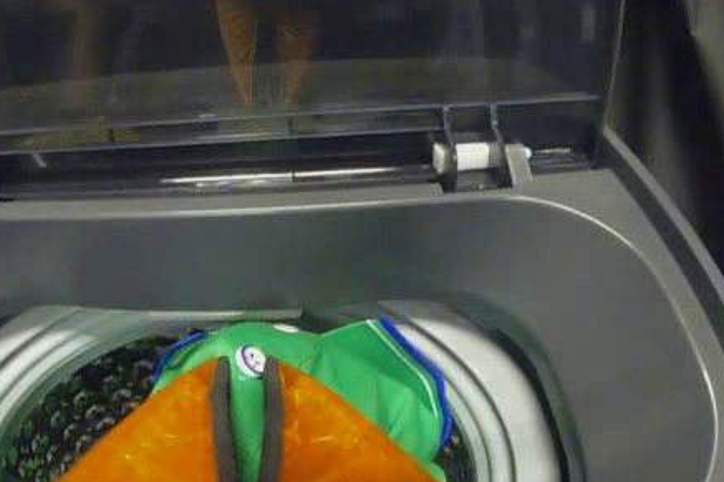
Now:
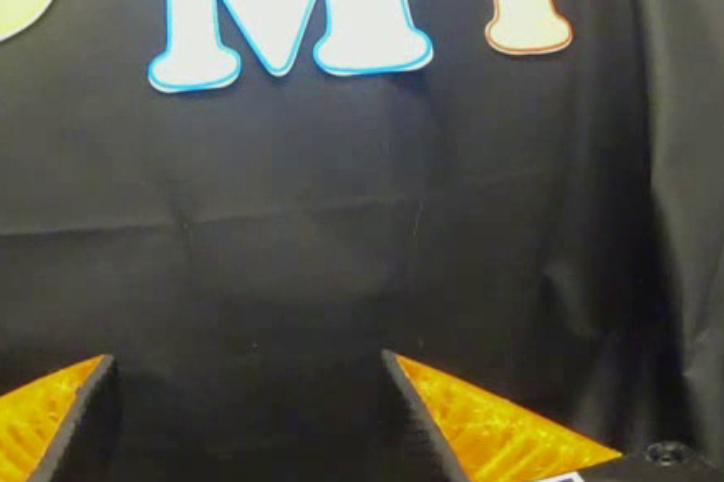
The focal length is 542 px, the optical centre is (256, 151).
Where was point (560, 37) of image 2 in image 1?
out of view
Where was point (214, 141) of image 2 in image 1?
out of view
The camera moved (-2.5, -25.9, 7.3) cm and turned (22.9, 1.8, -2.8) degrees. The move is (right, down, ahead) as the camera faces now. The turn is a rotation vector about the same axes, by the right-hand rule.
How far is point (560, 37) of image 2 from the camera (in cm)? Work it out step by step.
In image 1: out of view, so can't triangulate
Depth ≈ 70.9 cm
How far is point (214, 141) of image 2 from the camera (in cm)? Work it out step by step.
In image 1: out of view, so can't triangulate
Depth ≈ 65.7 cm
